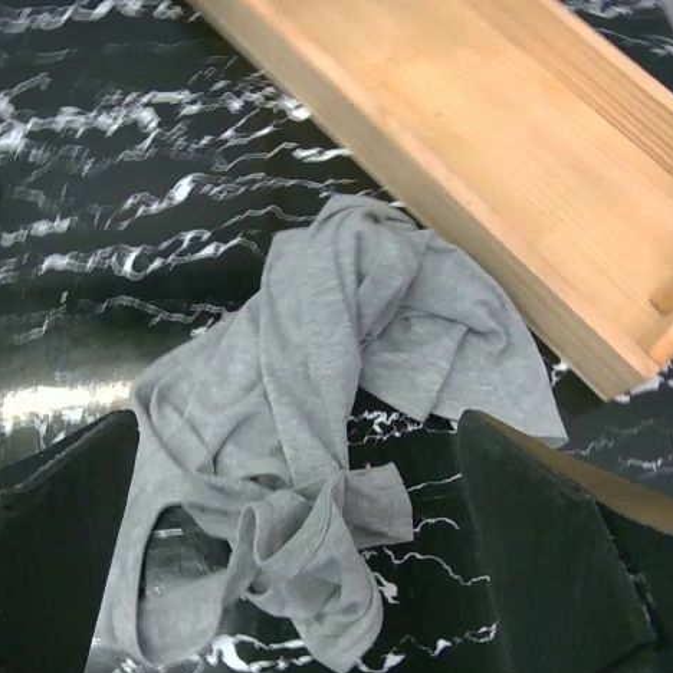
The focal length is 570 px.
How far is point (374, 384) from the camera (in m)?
0.410
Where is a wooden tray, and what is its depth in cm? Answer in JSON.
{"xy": [515, 130], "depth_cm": 51.3}
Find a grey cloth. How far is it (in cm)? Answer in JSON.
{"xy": [368, 301], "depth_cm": 36.6}
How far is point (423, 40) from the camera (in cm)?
54.2
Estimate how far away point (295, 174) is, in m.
0.481
